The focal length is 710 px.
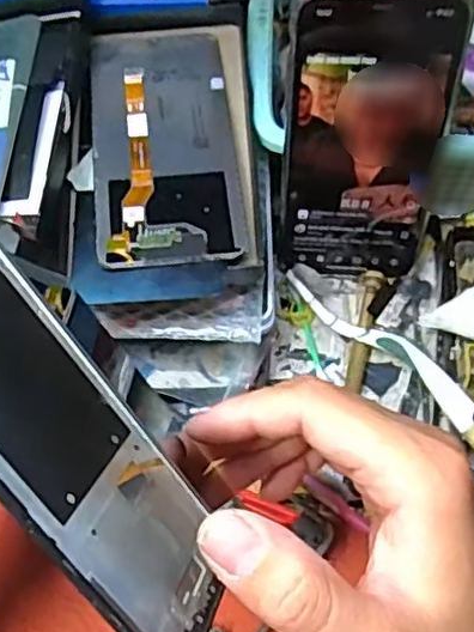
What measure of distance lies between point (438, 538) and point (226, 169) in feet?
0.732

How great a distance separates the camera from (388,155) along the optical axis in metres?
0.367

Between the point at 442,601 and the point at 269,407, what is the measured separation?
79mm

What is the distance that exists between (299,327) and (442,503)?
19.9 centimetres

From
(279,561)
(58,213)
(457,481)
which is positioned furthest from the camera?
(58,213)

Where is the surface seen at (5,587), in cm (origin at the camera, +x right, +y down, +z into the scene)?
(-11.4, 13.3, 33.1)

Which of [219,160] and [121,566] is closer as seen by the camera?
[121,566]

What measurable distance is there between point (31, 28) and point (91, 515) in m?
0.294

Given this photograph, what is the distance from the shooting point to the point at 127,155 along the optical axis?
0.375 metres

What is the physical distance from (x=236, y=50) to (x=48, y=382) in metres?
0.250

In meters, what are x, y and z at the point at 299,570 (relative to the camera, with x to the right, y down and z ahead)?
(0.017, 0.068, 0.185)

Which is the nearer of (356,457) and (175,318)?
(356,457)

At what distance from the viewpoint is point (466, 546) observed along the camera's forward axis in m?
0.213

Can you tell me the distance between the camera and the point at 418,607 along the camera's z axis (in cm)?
20.2

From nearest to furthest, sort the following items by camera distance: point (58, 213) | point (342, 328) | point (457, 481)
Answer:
point (457, 481) < point (58, 213) < point (342, 328)

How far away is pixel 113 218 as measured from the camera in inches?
13.83

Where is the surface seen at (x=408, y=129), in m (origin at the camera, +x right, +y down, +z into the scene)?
(0.080, -0.086, 0.356)

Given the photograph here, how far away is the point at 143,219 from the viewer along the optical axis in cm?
35.3

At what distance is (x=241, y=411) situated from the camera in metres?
0.238

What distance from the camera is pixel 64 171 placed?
0.360 metres

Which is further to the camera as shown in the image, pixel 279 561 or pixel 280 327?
pixel 280 327

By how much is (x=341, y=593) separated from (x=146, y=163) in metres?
0.250

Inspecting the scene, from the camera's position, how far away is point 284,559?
18.6cm
